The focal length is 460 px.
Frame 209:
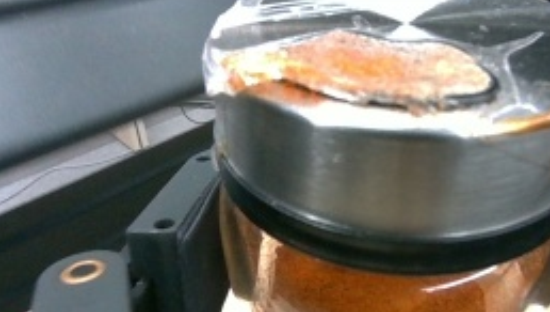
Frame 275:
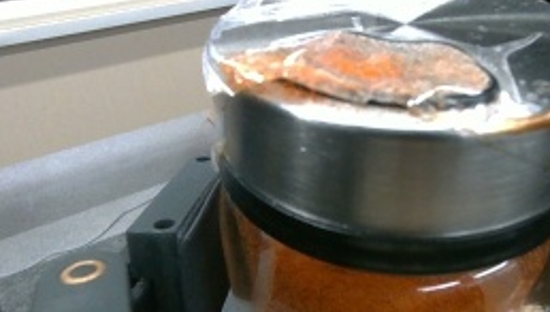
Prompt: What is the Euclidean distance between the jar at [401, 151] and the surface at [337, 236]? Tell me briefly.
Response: Around 0.016 metres, point to point.

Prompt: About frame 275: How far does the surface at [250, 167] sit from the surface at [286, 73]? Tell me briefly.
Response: My estimate is 0.014 metres.

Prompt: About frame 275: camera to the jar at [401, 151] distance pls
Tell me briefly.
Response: I'd estimate 0.054 metres.

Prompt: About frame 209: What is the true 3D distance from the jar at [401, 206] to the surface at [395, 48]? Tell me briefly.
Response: ~0.024 metres

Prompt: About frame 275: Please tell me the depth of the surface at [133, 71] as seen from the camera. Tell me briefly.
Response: 1.506 metres.

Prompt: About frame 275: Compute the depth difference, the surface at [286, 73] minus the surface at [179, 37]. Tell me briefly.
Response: Something like -1.456 metres.

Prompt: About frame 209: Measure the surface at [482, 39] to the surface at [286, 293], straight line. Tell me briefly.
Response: That's roughly 0.049 metres.

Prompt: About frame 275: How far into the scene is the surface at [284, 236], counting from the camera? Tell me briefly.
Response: About 0.067 metres.

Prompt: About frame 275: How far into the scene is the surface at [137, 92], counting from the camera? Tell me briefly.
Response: I'd say 1.544 metres.

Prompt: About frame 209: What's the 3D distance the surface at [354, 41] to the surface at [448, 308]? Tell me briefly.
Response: 0.041 metres

